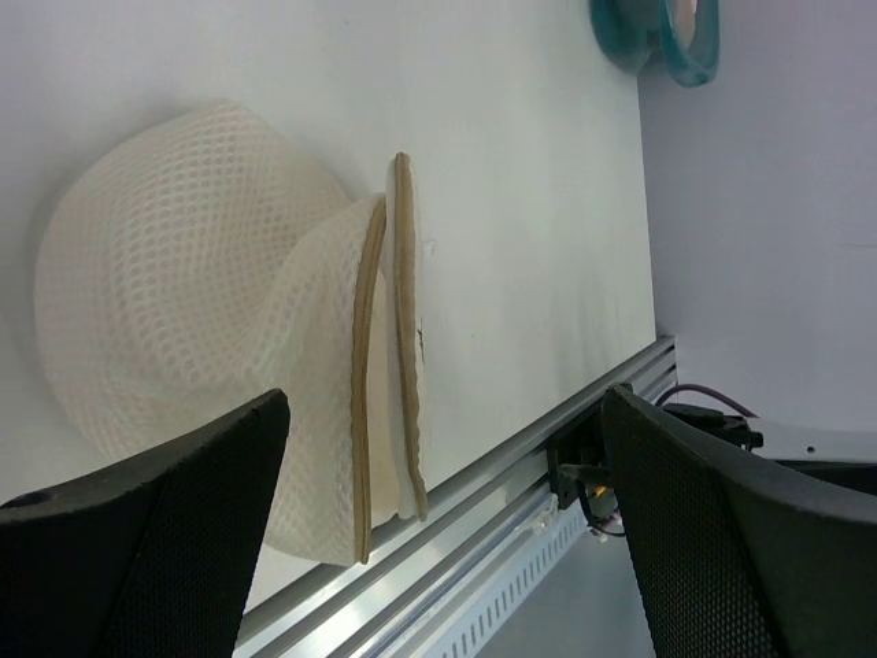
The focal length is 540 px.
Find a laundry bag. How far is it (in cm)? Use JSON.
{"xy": [211, 270], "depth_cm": 23.6}
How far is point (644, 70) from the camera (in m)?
0.72
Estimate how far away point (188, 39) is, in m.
0.23
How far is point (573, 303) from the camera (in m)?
0.53
